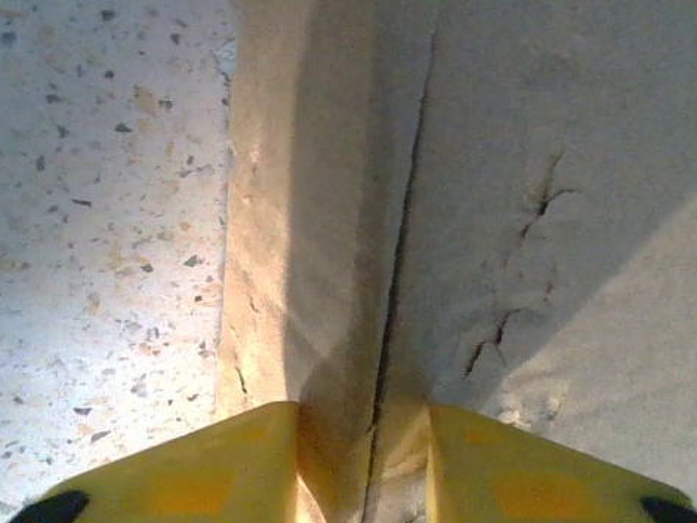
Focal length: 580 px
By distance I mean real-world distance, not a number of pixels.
Query: Length of the straight line joining the spot at (339, 351) and the spot at (307, 427)?
Result: ~0.8 in
Query: What's the depth of the spot at (307, 427) in this frame?
Result: ~4.0 in
Query: between the spot at (310, 117) and the spot at (129, 231) which is further from camera
Result: the spot at (129, 231)
Query: Can you measure the spot at (98, 451) to the spot at (338, 372)?
Result: ~2.6 in
Query: how far is it the spot at (412, 100) to the spot at (129, 231)
Result: ~2.4 in
Query: Given the spot at (338, 372) and the spot at (98, 451), return the one closer to the camera.
Result: the spot at (338, 372)
Query: Tell me the distance between the camera and the spot at (339, 351).
Result: ~3.5 in
